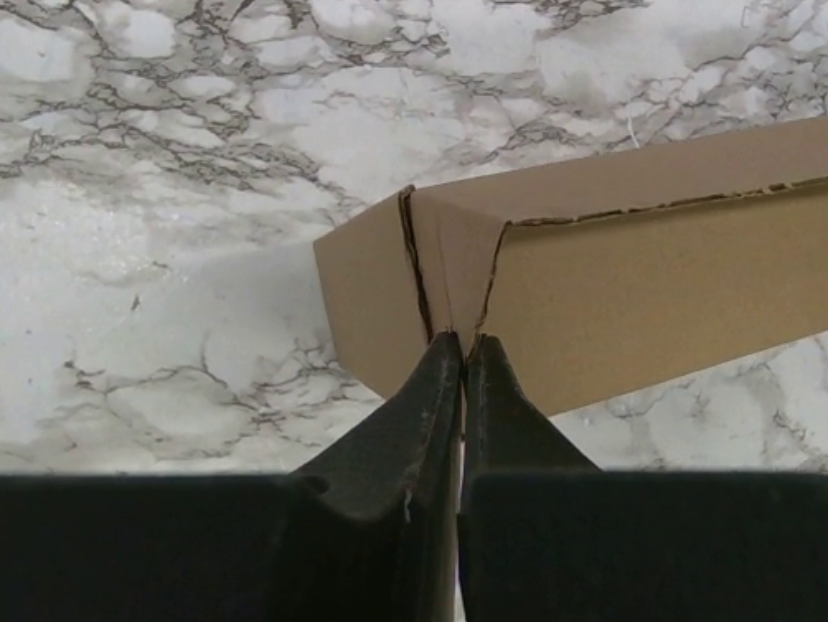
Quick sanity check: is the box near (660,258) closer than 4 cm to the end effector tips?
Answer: No
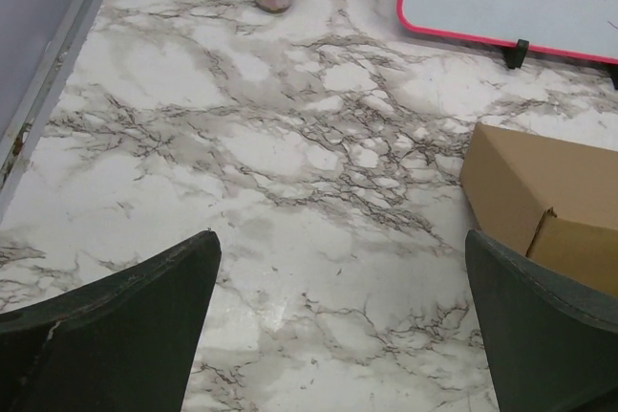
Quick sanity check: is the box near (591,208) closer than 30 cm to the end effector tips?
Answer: Yes
